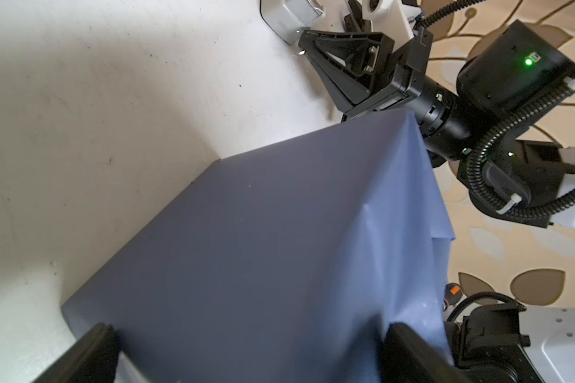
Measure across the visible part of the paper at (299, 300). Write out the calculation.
Physical size ≈ 12.9 cm
Opposite edges: (124, 354), (449, 256)
Size in pixels = √((449 - 124)² + (354 - 256)²) = 339 px
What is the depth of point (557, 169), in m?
0.261
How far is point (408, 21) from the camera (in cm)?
30.0
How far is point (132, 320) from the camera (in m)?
0.101
